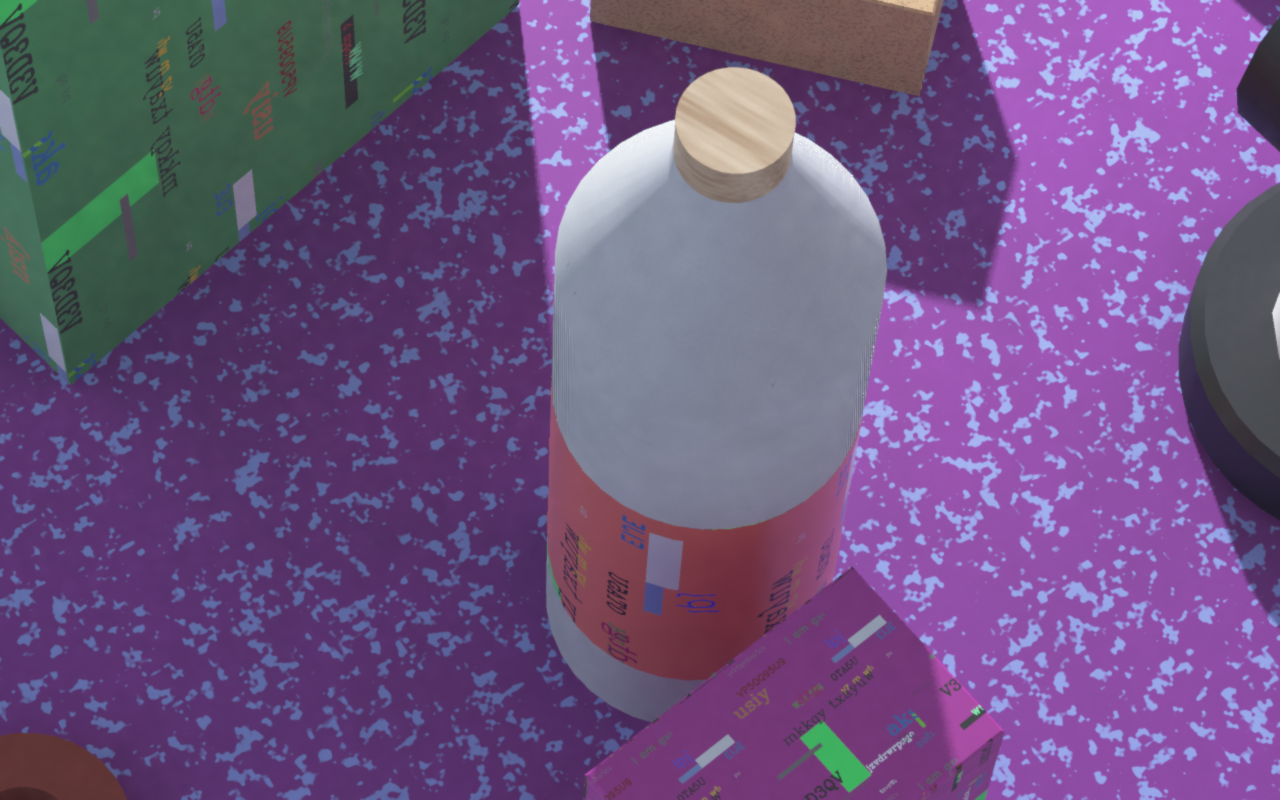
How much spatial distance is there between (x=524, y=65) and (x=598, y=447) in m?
0.284

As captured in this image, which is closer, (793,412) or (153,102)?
(793,412)

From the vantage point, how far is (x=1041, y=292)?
1.439 meters

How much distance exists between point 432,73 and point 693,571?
0.268 metres

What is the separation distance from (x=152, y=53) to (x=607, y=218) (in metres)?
0.196

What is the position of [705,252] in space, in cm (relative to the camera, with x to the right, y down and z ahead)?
(1.7, -3.7, 113.1)

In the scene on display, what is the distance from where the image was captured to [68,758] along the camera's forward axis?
1.342 meters

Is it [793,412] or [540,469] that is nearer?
[793,412]

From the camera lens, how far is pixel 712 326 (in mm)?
1145

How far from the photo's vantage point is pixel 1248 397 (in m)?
1.386

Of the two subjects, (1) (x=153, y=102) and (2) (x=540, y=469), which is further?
(2) (x=540, y=469)

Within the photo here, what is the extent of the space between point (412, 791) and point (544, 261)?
0.186m

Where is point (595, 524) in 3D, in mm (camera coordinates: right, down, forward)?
(-13, 35, 1261)

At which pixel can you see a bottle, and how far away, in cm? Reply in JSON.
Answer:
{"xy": [703, 389], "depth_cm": 115.7}

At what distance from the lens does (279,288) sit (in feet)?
4.695

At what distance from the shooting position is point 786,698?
47.22 inches

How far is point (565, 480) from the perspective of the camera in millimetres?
1262

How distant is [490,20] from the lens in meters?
1.467
